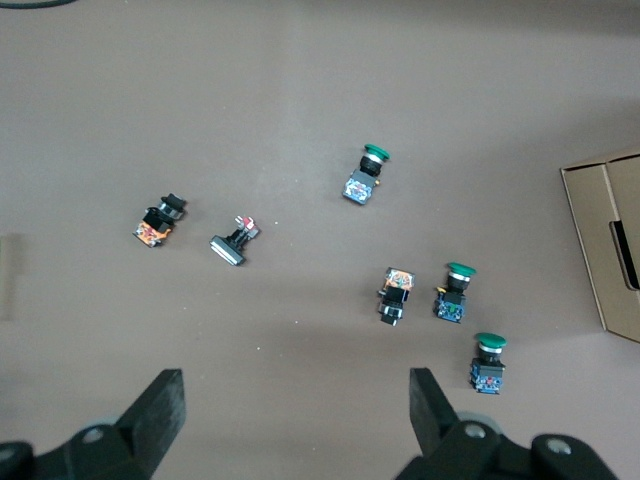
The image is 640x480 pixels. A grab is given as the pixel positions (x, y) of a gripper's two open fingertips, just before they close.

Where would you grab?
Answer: [[466, 339], [506, 378]]

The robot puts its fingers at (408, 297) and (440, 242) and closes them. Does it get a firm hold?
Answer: No

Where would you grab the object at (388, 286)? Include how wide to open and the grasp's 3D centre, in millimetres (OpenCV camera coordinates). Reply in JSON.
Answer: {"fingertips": [[372, 288], [410, 301]], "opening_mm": 57, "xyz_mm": [96, 75, 542]}

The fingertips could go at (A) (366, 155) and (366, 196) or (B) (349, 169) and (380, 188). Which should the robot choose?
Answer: B

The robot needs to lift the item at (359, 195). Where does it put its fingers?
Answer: [[348, 166], [384, 185]]

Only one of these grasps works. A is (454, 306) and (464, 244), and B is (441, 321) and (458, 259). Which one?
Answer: B

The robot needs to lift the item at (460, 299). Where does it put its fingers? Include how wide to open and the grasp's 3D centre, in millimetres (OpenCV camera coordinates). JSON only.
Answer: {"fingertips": [[428, 286], [471, 297]], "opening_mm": 62, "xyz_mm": [178, 70, 539]}

